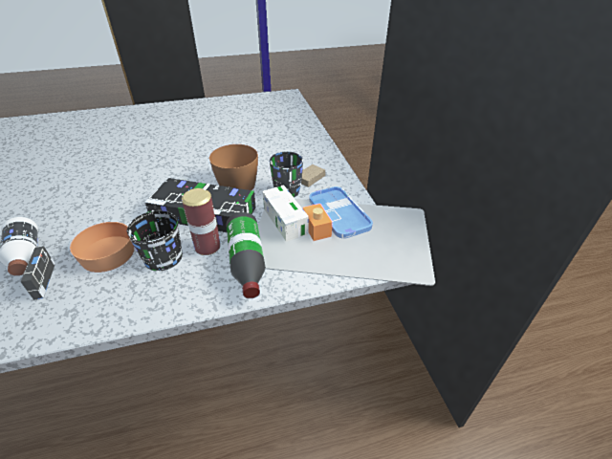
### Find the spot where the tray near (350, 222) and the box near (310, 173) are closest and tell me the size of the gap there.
4.1 centimetres

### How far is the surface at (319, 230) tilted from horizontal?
90°

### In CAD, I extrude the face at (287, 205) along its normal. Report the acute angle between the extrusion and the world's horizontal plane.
90°

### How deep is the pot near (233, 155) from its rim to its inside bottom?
8.1 centimetres

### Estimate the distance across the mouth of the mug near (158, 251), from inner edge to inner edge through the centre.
8.9 centimetres

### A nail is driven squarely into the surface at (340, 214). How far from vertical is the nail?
0°

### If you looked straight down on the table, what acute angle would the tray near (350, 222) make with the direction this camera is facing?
25°

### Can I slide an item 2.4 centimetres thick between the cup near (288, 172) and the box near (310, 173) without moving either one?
no

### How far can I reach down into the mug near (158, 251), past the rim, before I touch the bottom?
8.1 centimetres

